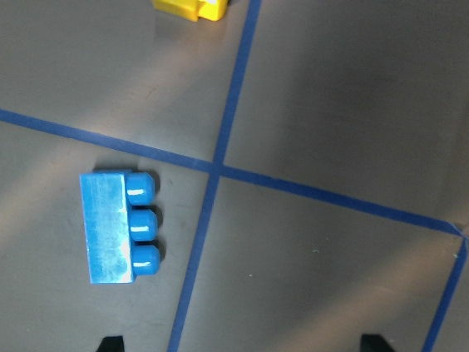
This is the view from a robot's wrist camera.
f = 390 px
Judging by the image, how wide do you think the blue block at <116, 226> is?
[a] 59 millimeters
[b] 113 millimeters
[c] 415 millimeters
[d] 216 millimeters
a
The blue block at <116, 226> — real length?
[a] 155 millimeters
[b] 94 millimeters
b
